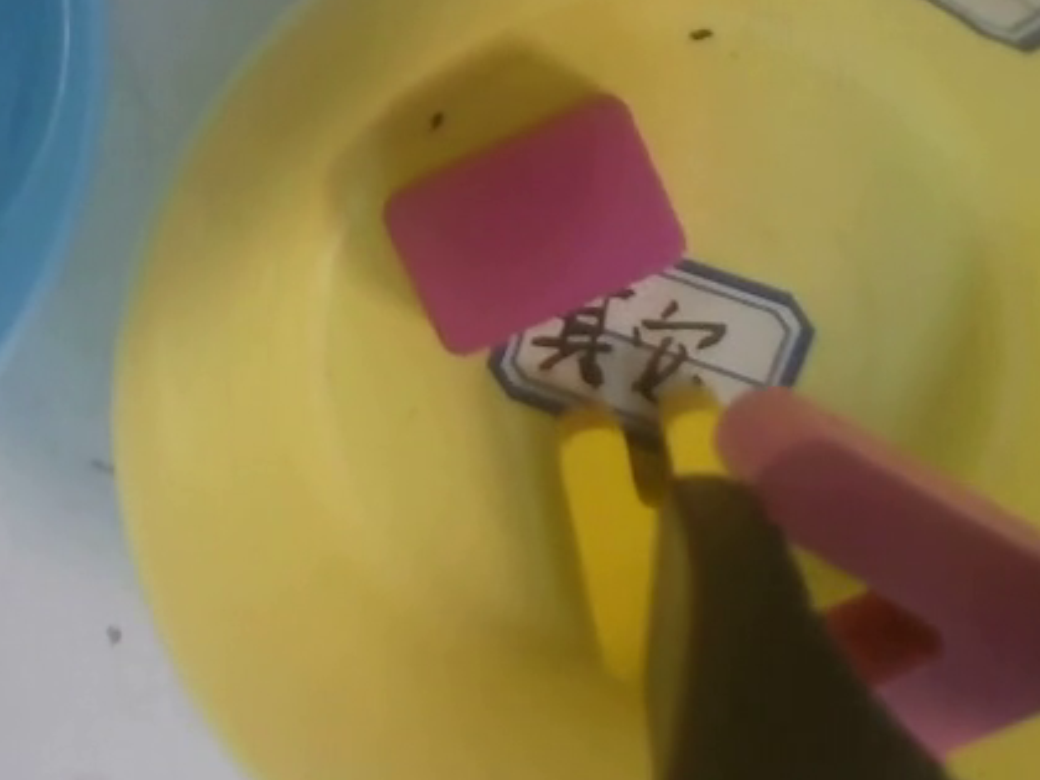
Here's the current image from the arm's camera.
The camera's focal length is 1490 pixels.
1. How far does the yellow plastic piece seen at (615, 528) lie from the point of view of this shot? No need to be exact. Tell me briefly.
Depth: 0.19 metres.
